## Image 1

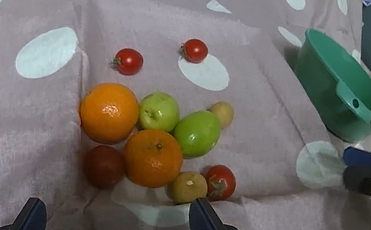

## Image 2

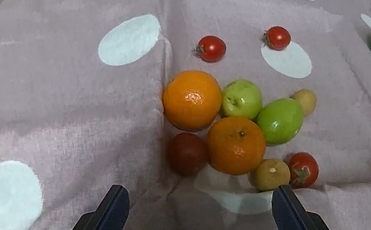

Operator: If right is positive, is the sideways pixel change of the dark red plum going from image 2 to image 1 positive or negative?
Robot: negative
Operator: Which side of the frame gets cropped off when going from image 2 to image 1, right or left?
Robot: left
